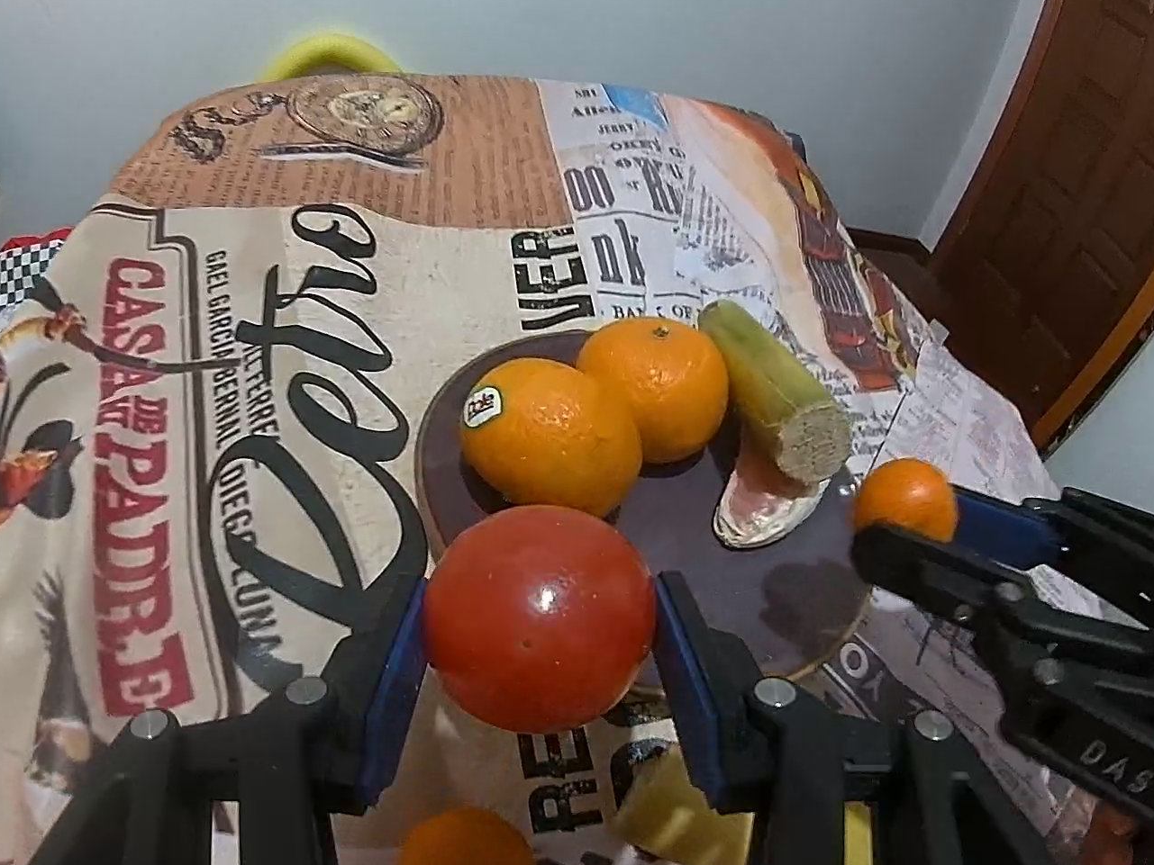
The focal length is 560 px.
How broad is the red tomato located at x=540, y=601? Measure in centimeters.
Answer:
4.4 cm.
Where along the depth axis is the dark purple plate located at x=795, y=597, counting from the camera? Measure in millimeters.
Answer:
191 mm.
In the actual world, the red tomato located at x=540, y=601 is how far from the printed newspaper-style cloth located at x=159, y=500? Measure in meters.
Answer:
0.184 m.
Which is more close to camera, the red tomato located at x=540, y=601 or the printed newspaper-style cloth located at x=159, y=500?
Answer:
The red tomato.
